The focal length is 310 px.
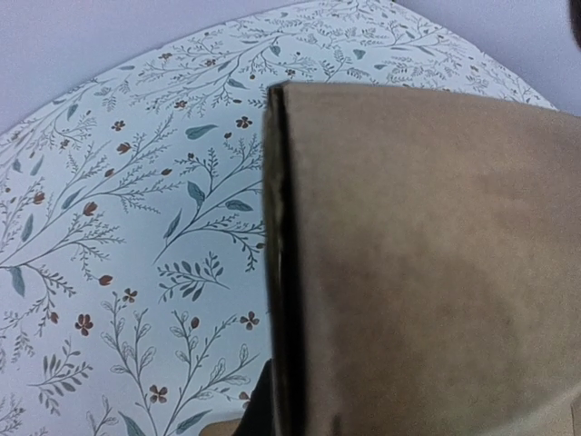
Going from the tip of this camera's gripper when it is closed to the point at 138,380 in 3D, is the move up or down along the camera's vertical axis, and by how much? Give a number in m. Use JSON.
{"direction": "down", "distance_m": 0.061}

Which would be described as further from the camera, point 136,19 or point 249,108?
point 136,19

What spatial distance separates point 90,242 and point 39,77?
0.893 feet

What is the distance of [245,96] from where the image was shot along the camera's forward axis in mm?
325

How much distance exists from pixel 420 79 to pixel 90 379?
48.5 cm

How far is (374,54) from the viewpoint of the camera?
0.395m

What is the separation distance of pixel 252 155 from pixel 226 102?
0.086m

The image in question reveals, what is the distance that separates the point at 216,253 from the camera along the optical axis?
0.228 metres

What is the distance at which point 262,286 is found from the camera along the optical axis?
8.49 inches

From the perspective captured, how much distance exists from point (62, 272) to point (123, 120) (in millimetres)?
179

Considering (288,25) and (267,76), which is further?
(288,25)

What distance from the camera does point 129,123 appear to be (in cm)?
30.0

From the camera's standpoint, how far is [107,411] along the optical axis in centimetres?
15.9

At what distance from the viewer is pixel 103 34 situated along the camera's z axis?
32.0 cm

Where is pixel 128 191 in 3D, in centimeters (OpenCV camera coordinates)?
(-14.3, -2.0, 25.4)

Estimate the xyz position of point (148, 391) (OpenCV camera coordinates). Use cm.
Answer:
(-9.4, 12.0, 17.1)

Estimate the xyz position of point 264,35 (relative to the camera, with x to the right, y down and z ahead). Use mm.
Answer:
(-34, -262, 406)

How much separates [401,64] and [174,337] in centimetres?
43.0

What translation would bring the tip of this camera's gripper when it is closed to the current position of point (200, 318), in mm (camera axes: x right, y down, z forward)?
(-61, 20, 109)

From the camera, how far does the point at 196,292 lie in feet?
0.693

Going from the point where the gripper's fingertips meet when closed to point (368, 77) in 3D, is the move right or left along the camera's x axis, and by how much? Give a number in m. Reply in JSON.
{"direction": "right", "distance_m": 0.102}

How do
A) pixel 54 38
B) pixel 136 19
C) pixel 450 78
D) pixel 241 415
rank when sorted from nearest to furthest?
1. pixel 241 415
2. pixel 54 38
3. pixel 136 19
4. pixel 450 78

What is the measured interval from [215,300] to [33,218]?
208 mm

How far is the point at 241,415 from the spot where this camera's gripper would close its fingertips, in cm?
11.2

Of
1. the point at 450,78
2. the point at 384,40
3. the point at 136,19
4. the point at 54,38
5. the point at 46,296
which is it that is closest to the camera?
the point at 46,296

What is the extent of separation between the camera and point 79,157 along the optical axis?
0.273 m

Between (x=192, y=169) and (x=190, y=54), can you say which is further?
(x=190, y=54)
